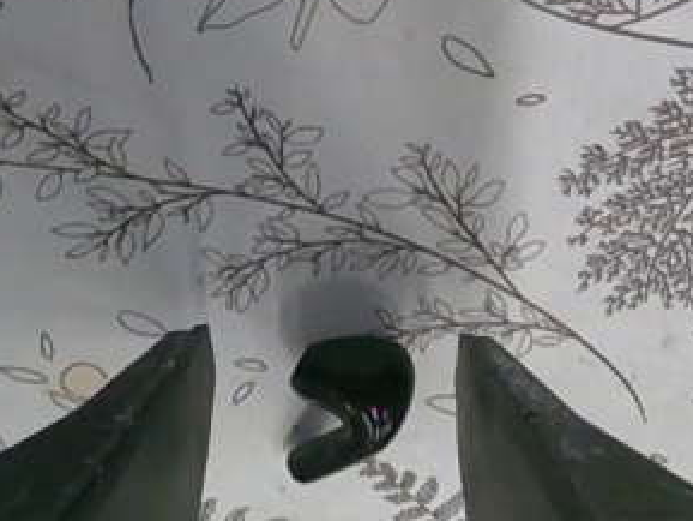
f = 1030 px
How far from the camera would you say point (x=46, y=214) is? 5.7 inches.
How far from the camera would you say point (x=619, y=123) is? 5.7 inches.
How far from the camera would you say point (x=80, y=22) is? 5.2 inches.
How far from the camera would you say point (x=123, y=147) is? 5.6 inches.
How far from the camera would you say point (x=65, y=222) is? 5.8 inches.
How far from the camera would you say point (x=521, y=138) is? 5.7 inches.
